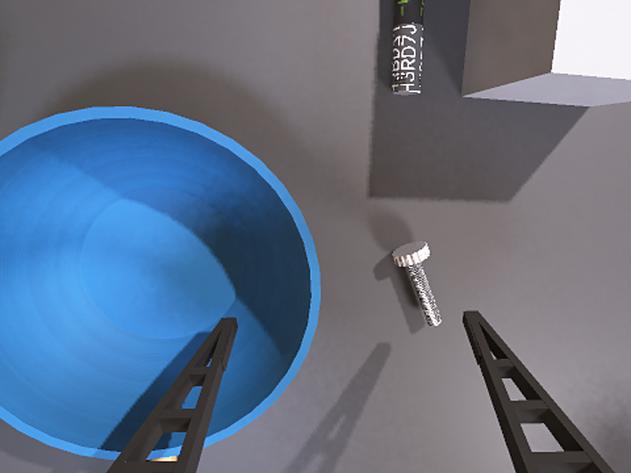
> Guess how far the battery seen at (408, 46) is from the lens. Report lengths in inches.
Maybe 6.0 inches.
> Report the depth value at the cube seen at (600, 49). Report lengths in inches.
Close to 4.5 inches.
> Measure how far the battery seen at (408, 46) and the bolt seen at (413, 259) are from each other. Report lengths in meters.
0.077 meters or so.
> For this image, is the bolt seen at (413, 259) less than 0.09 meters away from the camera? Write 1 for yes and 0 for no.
0
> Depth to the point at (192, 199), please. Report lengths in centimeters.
I'd estimate 16.2 centimeters.
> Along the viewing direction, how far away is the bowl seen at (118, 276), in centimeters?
I'd estimate 16.5 centimeters.
